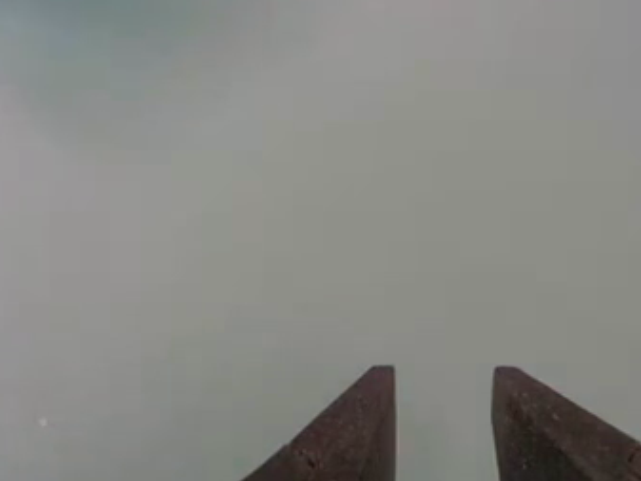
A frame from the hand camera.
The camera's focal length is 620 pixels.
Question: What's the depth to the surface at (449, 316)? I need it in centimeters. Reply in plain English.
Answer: Relative to the camera, the surface at (449, 316) sits at a depth of 17.4 centimeters.

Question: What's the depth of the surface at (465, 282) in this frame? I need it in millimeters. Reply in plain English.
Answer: Relative to the camera, the surface at (465, 282) sits at a depth of 177 millimeters.

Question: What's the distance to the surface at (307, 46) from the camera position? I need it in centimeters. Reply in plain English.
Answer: The estimated depth of the surface at (307, 46) from the camera is 21.3 centimeters.

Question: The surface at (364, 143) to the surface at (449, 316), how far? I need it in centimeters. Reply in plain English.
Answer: The distance from the surface at (364, 143) to the surface at (449, 316) is 6.2 centimeters.

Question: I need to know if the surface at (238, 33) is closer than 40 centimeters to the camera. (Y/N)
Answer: Y

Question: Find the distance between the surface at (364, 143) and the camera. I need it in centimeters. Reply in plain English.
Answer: From the lens, the surface at (364, 143) is about 19.7 centimeters away.

